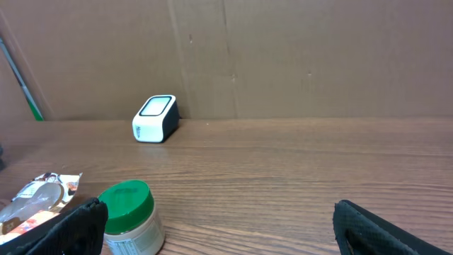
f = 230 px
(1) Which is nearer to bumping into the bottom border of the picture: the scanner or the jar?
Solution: the jar
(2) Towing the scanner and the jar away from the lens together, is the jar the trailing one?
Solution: yes
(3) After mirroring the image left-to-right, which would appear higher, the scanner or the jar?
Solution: the scanner
